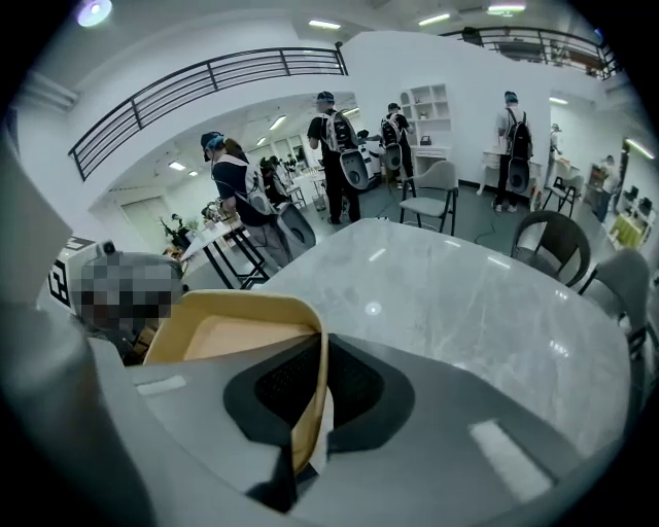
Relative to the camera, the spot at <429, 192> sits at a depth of 2.29 m.
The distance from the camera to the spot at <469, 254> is 0.37 m.
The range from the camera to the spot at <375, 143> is 2.81 m.
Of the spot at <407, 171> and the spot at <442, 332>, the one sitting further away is the spot at <407, 171>.
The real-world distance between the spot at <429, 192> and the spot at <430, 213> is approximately 1.75 m.
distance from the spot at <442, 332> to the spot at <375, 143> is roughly 3.76 m
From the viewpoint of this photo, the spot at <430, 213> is 1.07 m away.
